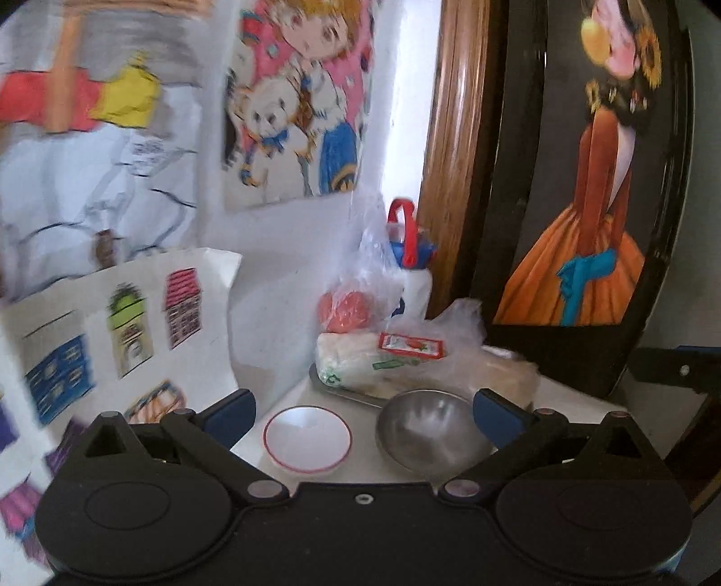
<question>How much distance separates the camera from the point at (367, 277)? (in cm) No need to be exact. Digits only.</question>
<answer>43</answer>
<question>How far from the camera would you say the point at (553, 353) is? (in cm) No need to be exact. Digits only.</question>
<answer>93</answer>
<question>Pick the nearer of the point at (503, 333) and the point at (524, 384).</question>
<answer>point at (524, 384)</answer>
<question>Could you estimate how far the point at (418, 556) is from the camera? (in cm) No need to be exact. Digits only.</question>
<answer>4</answer>
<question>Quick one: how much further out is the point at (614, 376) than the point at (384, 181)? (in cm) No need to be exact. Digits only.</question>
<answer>59</answer>
